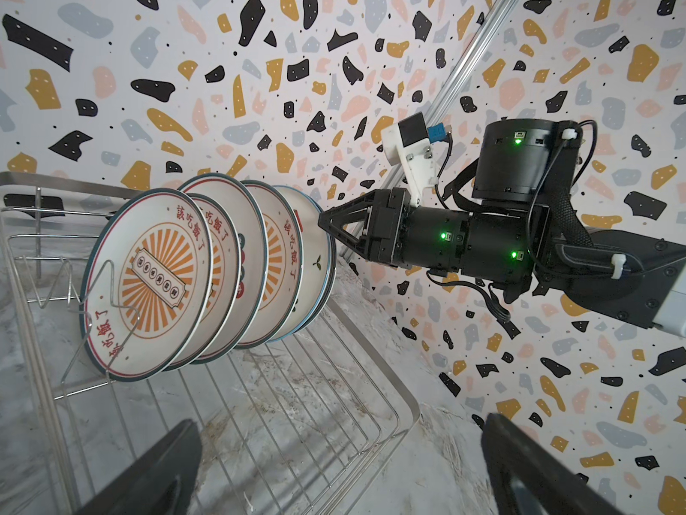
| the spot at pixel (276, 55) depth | 18.4 inches |
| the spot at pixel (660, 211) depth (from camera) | 19.8 inches |
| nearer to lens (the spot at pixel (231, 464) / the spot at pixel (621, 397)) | The spot at pixel (231, 464) |
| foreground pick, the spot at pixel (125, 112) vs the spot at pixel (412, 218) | The spot at pixel (412, 218) |
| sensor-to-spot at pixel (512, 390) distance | 24.4 inches |
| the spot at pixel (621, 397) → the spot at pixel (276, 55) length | 31.9 inches |
